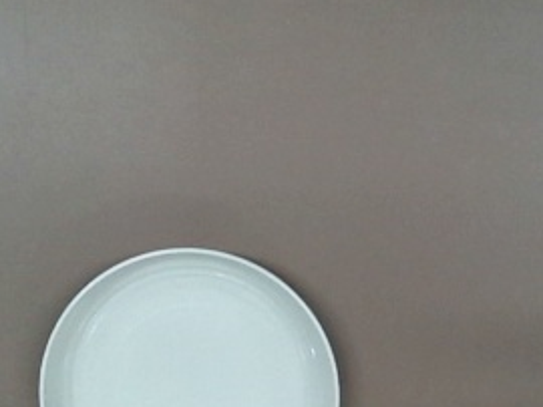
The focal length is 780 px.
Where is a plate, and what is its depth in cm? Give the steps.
Position in the image: (190, 385)
Edge pixels: (41, 393), (338, 393)
Apparent size = 338 - 41 = 297 px
Physical size ≈ 19.7 cm
Depth = focal length * physical size / apparent size = 780 * 19.7 / 297 = 51.7 cm
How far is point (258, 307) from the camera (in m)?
0.521
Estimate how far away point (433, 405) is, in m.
0.533
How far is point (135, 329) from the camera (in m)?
0.528
